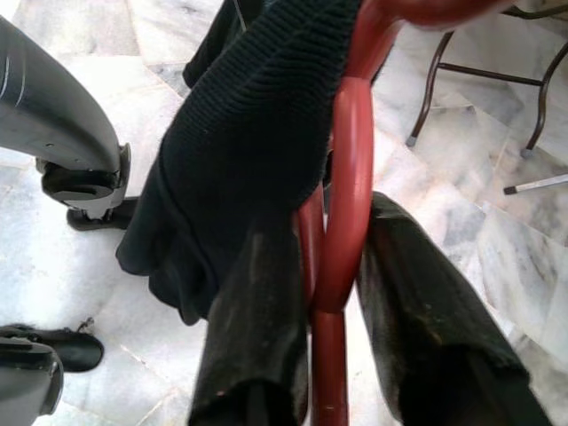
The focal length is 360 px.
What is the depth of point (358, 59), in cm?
6.6
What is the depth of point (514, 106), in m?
1.18
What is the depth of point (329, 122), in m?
0.07
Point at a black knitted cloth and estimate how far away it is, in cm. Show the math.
Location: (245, 141)
Edge pixels: (191, 92), (310, 193)
Size in pixels = √((310 − 191)² + (193 − 92)²) = 156 px
Real size ≈ 3.9 cm
Distance from the camera = focal length × real size / size in pixels = 360 × 3.9 / 156 = 9.0 cm
